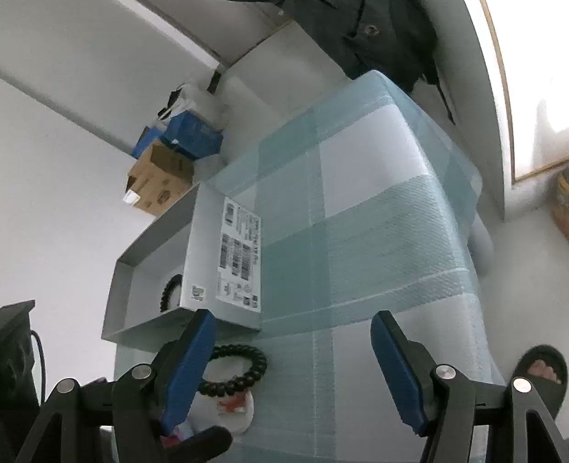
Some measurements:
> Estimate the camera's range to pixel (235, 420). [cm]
15.9 cm.
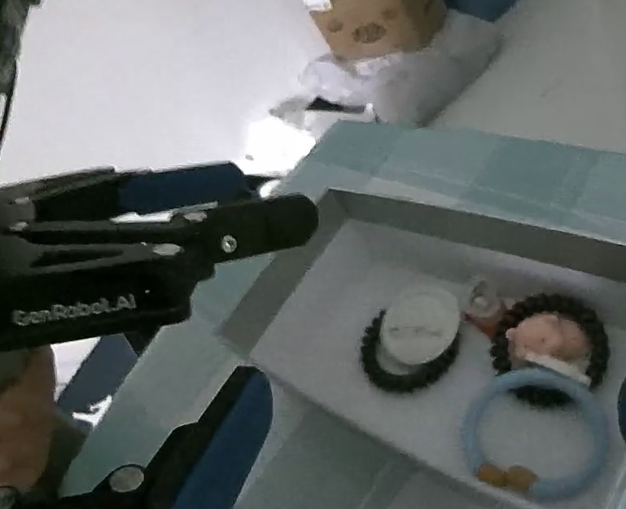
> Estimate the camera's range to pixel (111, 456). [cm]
30.9 cm.
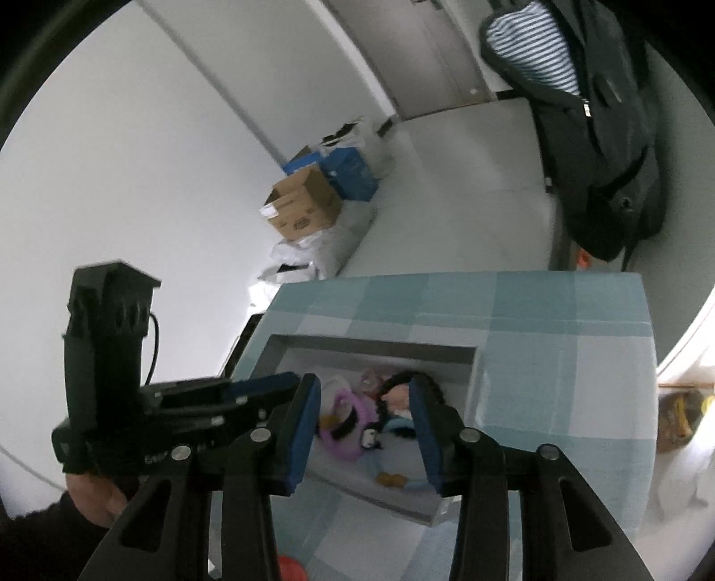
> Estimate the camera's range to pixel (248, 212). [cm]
106.8 cm.
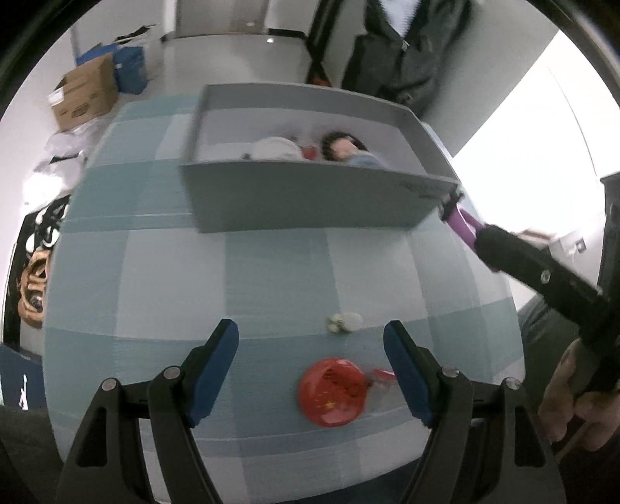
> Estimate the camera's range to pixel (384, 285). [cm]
16.4 cm.
